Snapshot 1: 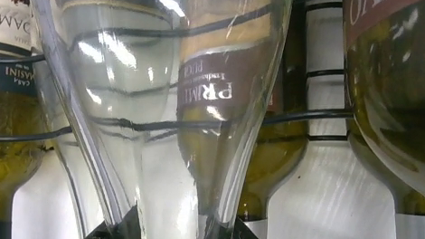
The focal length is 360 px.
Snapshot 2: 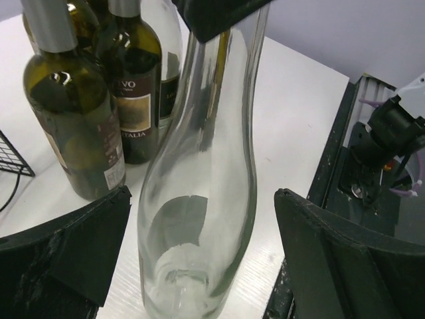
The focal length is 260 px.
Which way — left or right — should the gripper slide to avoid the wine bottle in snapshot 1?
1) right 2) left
2) left
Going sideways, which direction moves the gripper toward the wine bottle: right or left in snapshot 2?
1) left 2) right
1) left
